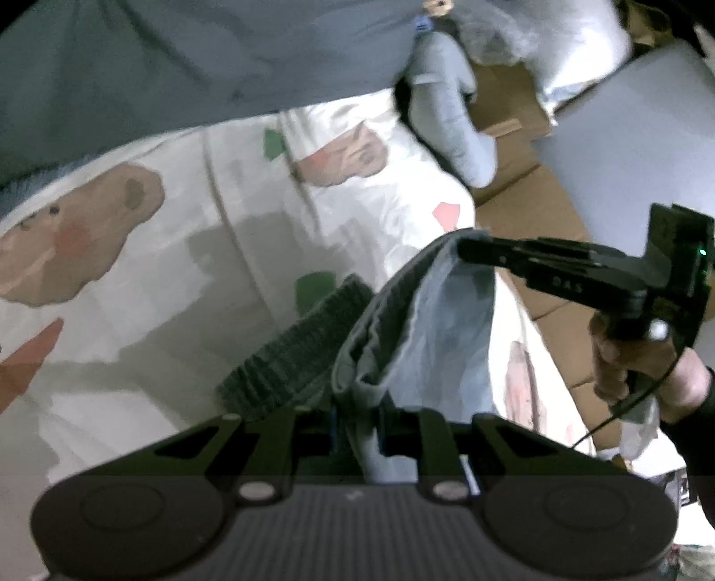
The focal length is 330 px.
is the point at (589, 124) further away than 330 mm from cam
yep
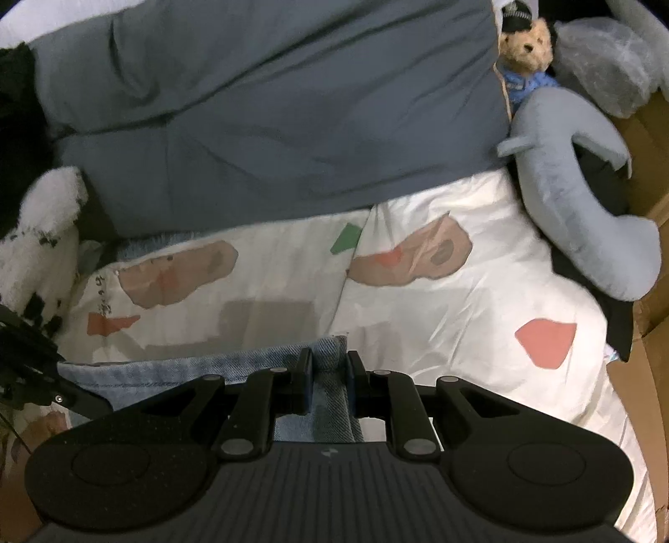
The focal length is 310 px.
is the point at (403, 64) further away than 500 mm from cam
nope
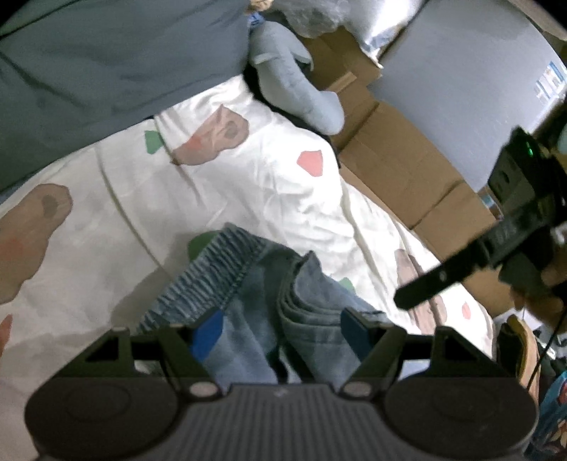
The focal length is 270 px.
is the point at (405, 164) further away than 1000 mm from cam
nope
